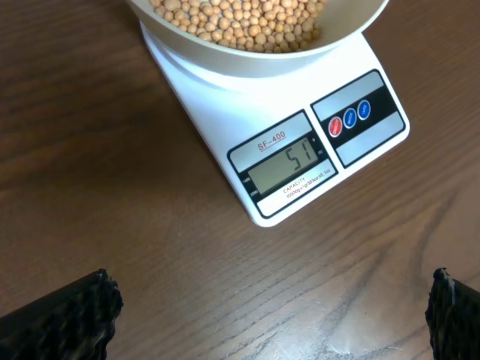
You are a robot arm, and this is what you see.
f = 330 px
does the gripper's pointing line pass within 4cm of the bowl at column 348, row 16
no
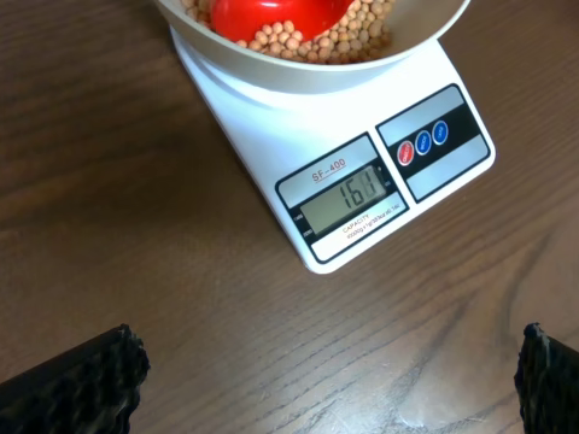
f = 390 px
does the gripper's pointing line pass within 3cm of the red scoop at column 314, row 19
no
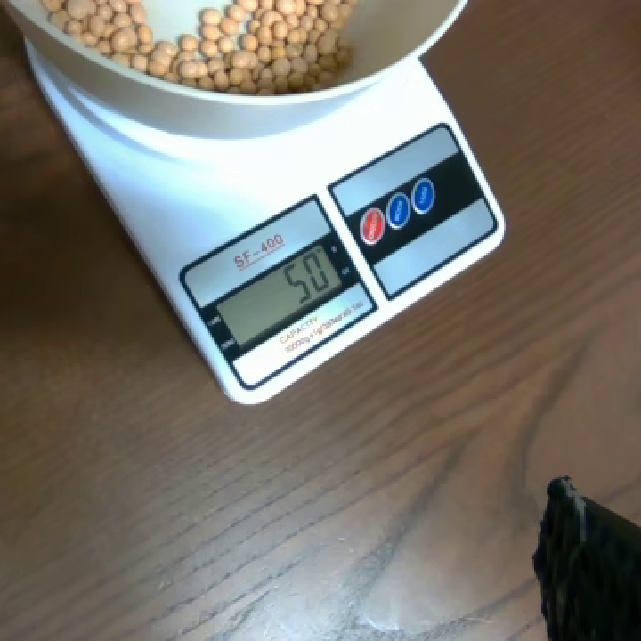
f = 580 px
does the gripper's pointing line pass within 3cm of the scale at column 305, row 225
yes
